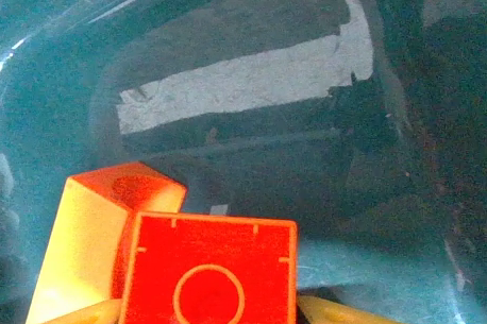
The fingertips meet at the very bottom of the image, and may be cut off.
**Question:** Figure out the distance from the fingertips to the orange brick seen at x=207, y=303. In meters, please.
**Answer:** ~0.020 meters.

